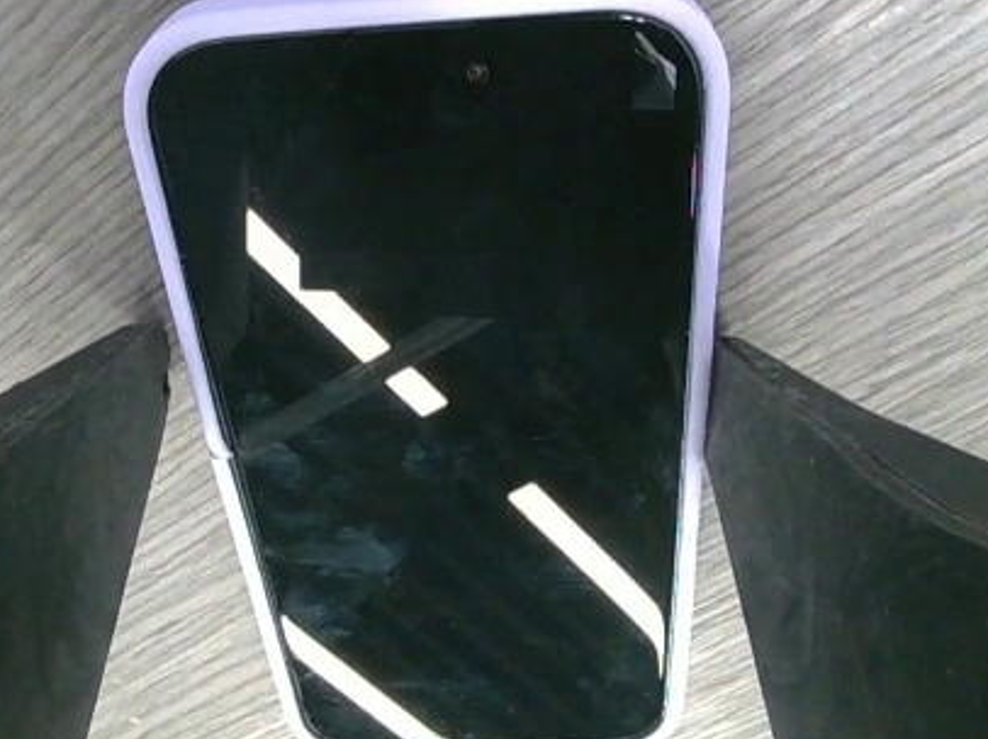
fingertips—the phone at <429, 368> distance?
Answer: 0.9 centimetres
